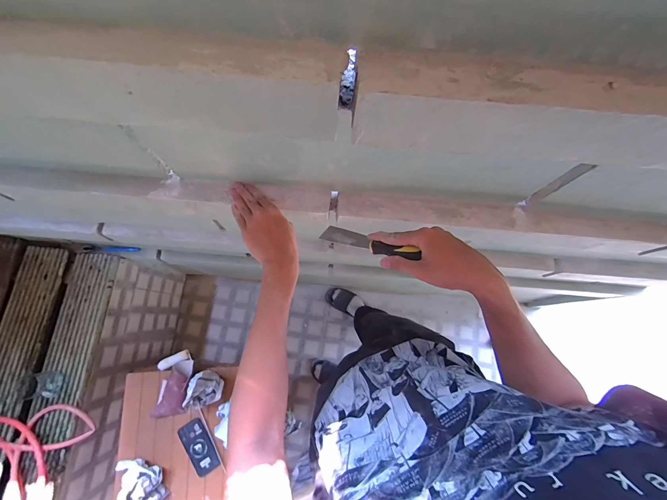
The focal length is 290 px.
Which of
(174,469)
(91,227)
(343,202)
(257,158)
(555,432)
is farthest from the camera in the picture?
(174,469)

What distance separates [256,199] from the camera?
50.4 cm

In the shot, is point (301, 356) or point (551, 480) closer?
point (551, 480)

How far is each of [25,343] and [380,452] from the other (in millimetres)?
1272

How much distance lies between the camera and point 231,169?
484 mm

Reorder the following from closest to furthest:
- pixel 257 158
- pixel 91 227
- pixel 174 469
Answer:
1. pixel 257 158
2. pixel 91 227
3. pixel 174 469

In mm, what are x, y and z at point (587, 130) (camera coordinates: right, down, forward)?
(240, -113, 277)

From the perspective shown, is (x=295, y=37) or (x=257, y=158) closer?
(x=295, y=37)

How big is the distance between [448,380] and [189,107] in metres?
0.411

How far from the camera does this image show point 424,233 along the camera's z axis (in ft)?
1.254

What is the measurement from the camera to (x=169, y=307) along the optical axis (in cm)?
144.6

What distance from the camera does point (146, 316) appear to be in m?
1.269

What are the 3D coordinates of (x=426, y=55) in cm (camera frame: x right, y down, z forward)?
(8.1, -16.8, 25.4)

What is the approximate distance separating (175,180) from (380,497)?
0.542 metres

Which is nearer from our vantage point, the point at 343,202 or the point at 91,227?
the point at 343,202

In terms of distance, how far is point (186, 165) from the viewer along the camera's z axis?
0.486 metres

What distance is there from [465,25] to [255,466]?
0.470 meters

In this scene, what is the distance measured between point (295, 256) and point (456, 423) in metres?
0.294

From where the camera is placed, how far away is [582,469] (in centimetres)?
20.2

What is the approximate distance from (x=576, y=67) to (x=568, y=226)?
367 mm

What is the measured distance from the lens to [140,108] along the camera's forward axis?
28.8cm

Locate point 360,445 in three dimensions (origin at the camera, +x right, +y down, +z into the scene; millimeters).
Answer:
(33, 236, 355)

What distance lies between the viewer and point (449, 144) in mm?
306
